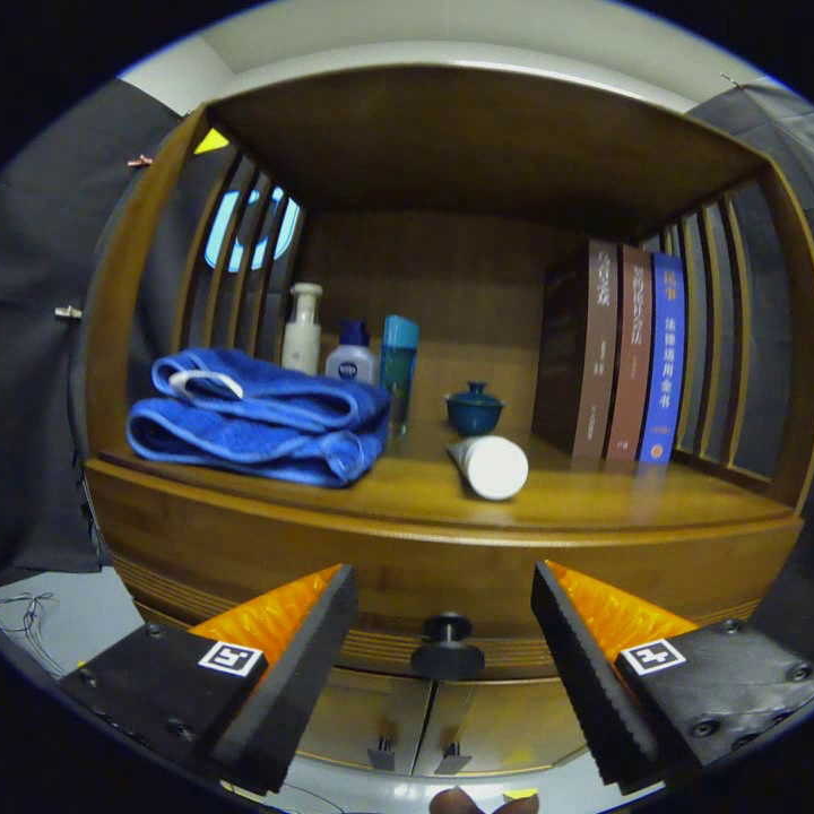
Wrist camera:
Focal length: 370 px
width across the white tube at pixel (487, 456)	38 millimetres
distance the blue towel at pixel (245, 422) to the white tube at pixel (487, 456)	151 millimetres
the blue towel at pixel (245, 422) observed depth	205 millimetres
